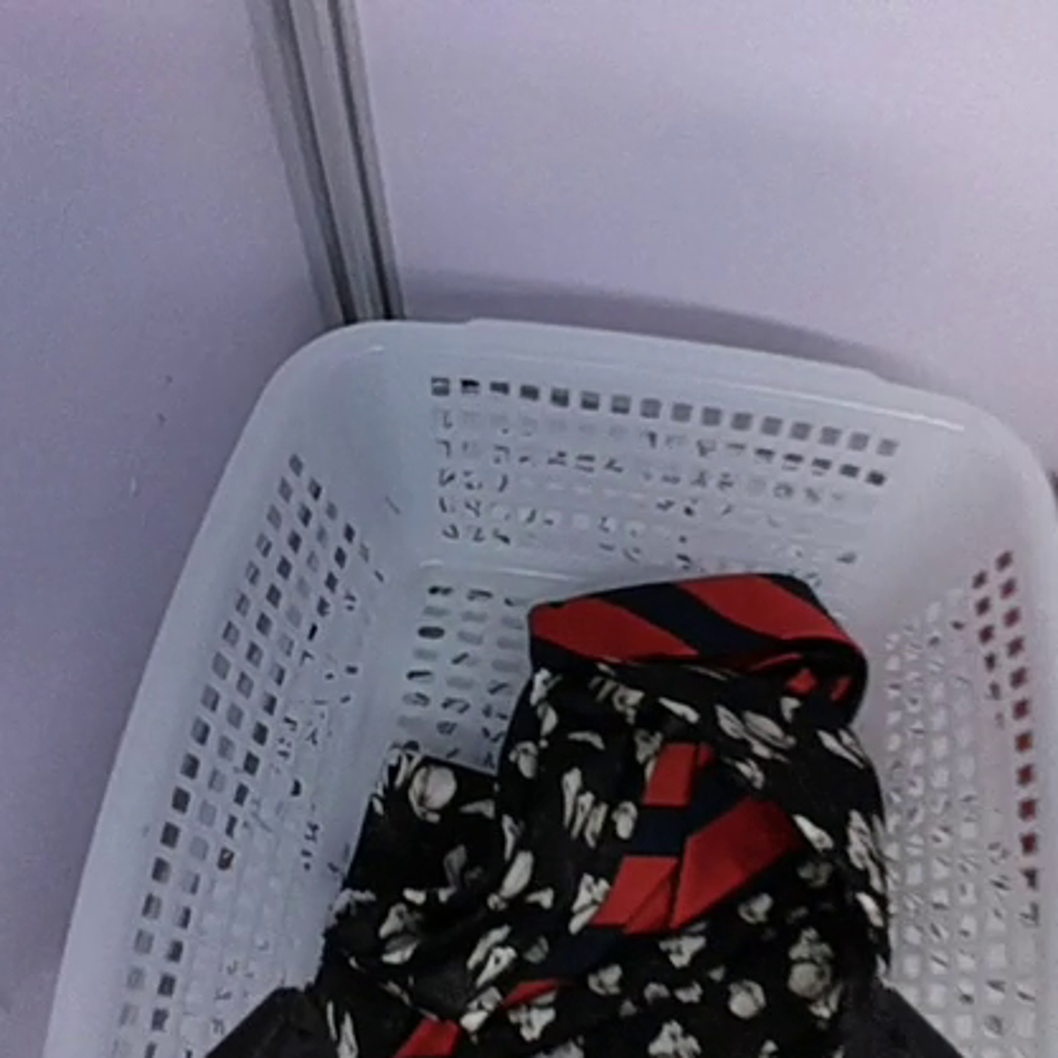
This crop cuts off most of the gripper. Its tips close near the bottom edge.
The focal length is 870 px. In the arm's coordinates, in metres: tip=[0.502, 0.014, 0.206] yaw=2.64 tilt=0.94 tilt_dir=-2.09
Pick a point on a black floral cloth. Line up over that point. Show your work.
Black floral cloth: pixel (602, 950)
Spot straight below the gripper: (572, 1027)
Gap right in the picture ≈ 0.011 m
Gap up in the picture ≈ 0.026 m
Picture right, in the arm's axes = (cos(yaw), sin(yaw)) = (cos(2.64), sin(2.64)) = (-0.877, 0.481)
Picture up, in the arm's axes = (-sin(yaw), cos(yaw)) = (-0.481, -0.877)
Move = gap right * picture right + gap up * picture up = 0.011 * (-0.877, 0.481) + 0.026 * (-0.481, -0.877) = (-0.022, -0.018) m
New position = tip + move = (0.502, 0.014) + (-0.022, -0.018) = (0.480, -0.004) m
Distance to move = sqrt((-0.022)^2 + (-0.018)^2) = 0.028 m
Lined up to begin with (within 0.02 m)? 0.028 >= 0.02, so no
